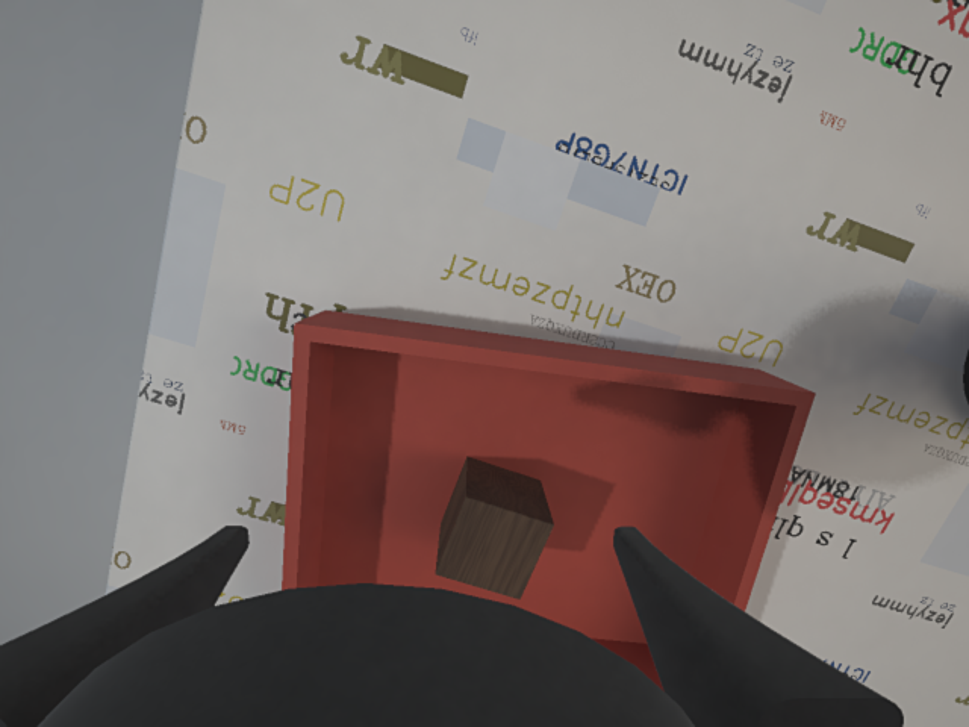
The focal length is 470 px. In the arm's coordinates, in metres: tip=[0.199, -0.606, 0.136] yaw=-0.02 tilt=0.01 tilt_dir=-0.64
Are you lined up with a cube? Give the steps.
Cube: at (494, 529)
Where the gripper would land: (451, 393)
Offset right in the picture ≈ 0.020 m
Offset up in the picture ≈ -0.051 m
Picture right, in the arm's axes = (cos(yaw), sin(yaw)) = (cos(-0.02), sin(-0.02)) = (1.000, -0.020)
Picture up, in the arm's axes = (-sin(yaw), cos(yaw)) = (0.020, 1.000)
Move = offset right × picture right + offset up × picture up = 0.020 × (1.000, -0.020) + (-0.051) × (0.020, 1.000) = (0.019, -0.051) m
Target = tip + move = (0.199, -0.606) + (0.019, -0.051) = (0.218, -0.657) m
Distance to move = √(0.019² + (-0.051)²) = 0.054 m
Lined up (within 0.02 m)? 0.054 ≥ 0.02, so no
